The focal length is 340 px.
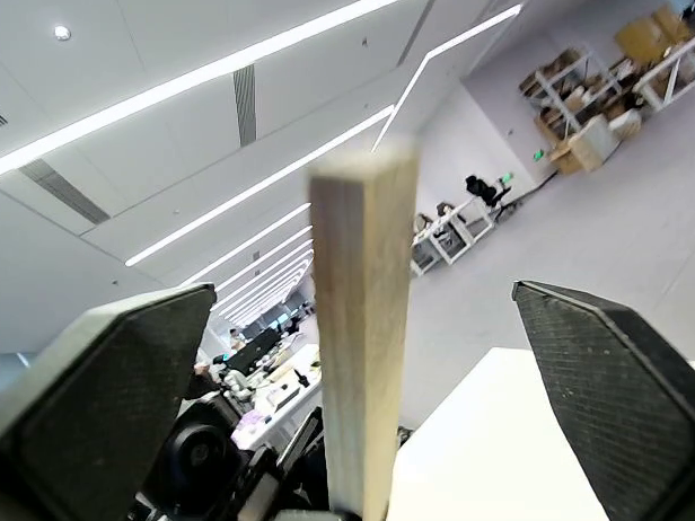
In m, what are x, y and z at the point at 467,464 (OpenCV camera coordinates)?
(0.207, 0.351, 0.573)

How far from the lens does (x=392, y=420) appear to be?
0.098 meters

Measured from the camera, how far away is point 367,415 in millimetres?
82

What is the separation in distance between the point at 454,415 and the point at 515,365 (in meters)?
0.169

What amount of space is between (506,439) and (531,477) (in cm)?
9.9

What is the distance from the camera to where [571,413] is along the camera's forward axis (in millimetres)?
71

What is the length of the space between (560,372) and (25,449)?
9.7 cm

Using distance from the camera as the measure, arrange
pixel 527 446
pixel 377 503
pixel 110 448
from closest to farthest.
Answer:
pixel 110 448 < pixel 377 503 < pixel 527 446

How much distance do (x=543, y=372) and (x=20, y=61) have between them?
247.5 cm

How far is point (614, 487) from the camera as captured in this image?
59 mm

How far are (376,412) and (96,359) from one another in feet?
0.197

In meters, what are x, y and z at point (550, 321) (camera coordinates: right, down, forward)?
(0.046, 0.014, 0.076)

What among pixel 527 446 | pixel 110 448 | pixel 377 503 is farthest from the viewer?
pixel 527 446

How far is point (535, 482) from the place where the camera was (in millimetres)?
454

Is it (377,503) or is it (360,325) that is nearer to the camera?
(360,325)

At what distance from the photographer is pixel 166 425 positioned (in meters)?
0.076

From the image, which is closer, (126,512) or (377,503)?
(126,512)

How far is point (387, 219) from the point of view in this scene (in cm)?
6.8

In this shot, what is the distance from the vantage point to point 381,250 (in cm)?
6.8

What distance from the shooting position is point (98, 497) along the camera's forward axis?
0.198 feet

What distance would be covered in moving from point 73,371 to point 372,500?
0.083m

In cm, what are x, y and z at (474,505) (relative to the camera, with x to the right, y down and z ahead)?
(18.8, 36.4, 49.0)

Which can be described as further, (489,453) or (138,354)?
(489,453)
